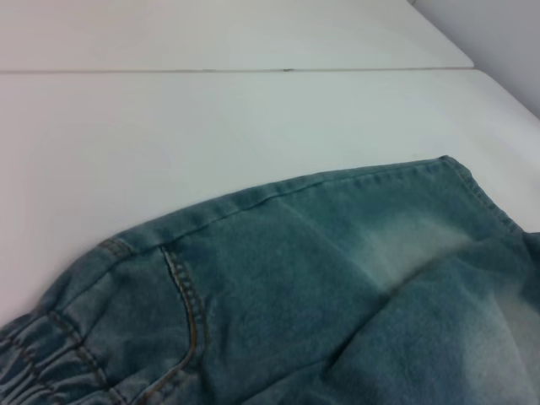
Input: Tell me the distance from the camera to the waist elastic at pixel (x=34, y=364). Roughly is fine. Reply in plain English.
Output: That's 23 cm.
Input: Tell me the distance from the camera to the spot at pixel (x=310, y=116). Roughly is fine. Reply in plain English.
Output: That's 50 cm.
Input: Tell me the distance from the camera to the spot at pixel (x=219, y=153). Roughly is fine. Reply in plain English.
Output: That's 40 cm.
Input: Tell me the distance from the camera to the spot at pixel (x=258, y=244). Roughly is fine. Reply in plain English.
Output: That's 34 cm.
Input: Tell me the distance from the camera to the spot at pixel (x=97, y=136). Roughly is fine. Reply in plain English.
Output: That's 35 cm.
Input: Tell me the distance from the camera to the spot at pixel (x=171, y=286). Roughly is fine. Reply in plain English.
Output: That's 29 cm.
